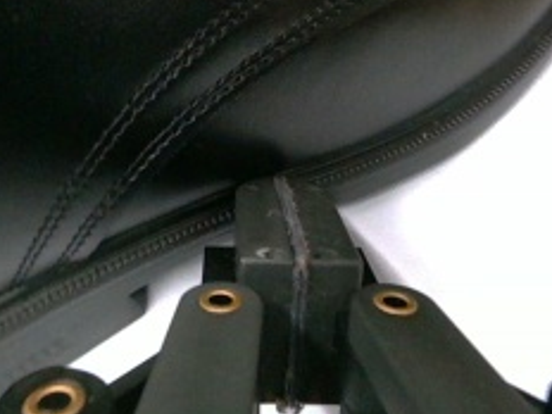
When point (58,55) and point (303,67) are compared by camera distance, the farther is point (303,67).
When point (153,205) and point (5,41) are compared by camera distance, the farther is point (153,205).
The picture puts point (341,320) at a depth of 7.7cm.
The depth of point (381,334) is 6.5cm.
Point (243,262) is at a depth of 7.6cm.
